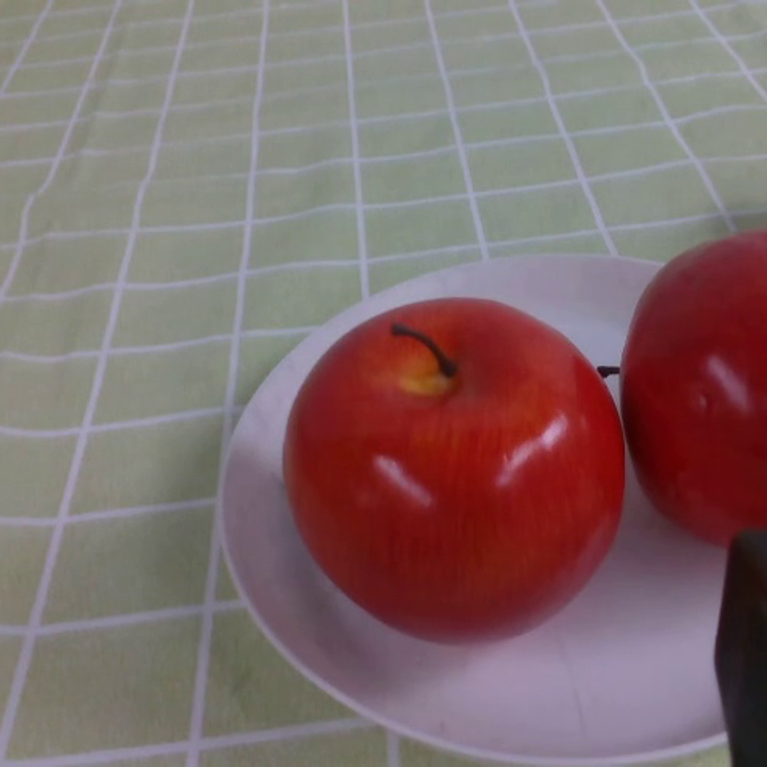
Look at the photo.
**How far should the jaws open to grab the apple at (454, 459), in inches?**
It measures about 3.1 inches.

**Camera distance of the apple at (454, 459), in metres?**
Its depth is about 0.200 metres.

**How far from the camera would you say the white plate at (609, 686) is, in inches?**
The camera is 9.2 inches from the white plate at (609, 686).

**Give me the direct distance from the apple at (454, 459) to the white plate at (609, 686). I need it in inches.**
Straight line: 3.0 inches.

